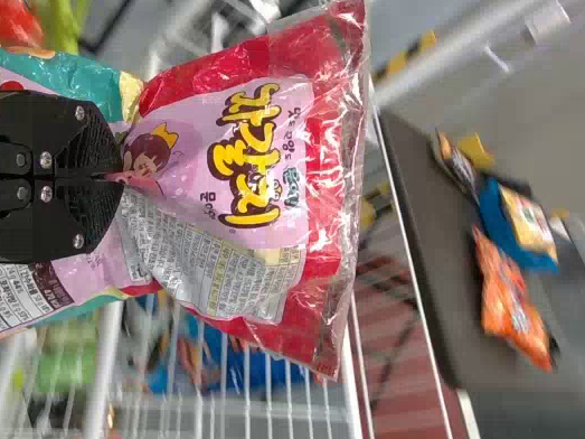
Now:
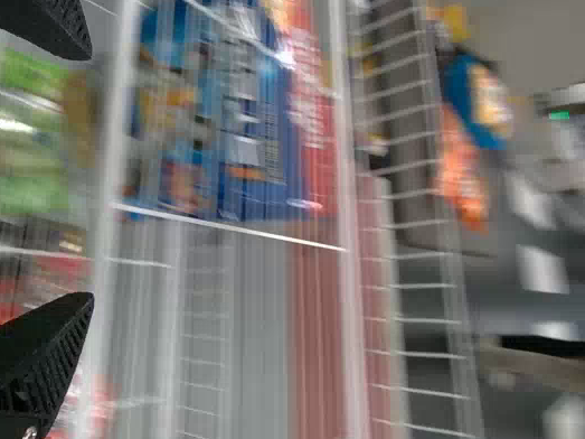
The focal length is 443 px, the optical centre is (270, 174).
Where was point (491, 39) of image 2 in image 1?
[518, 162]
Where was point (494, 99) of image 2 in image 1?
[532, 220]
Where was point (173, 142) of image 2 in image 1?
[187, 321]
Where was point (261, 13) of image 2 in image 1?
hidden
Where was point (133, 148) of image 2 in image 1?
[153, 327]
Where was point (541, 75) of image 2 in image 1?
[582, 188]
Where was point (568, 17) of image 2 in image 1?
out of view
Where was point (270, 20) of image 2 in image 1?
hidden
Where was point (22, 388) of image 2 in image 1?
on the gripper
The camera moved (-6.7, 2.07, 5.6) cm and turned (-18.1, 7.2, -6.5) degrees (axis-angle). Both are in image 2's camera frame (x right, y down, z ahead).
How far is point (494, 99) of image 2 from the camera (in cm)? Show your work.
Same point in image 1: (532, 220)
Lens distortion: small
With the camera's turn undone = (532, 220) rotated by (18.1, -7.2, 6.5) degrees = (464, 105)
Shift in x = 464 − 494 = -30 px
Pixels from centre = 464 − 270 = 194 px
Depth = (focal length × move right − pixels from centre × move ahead) / shift = (443 × (-6.7) − 194 × 5.6) / (-30) = (-2968.1 − 1086.4) / (-30) = -4054.5 / (-30) = 135.2 cm
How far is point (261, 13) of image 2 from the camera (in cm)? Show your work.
Same point in image 1: hidden, so can't triangulate
Depth by eye ≈ 43.4 cm
